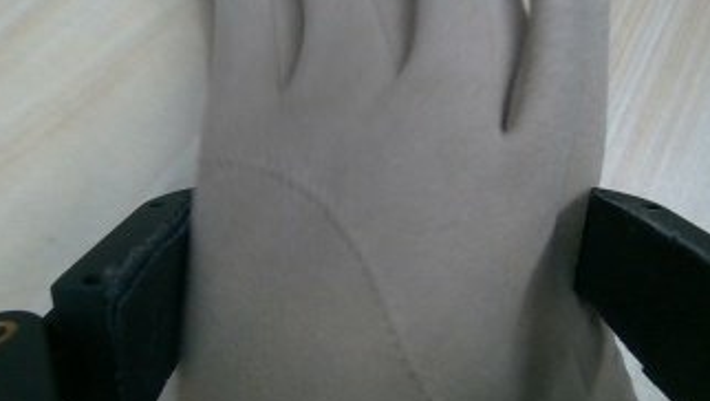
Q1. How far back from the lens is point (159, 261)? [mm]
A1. Its depth is about 74 millimetres.

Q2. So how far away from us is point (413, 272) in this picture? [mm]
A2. That's 88 millimetres.

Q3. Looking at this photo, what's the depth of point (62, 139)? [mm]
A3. Looks like 115 millimetres.

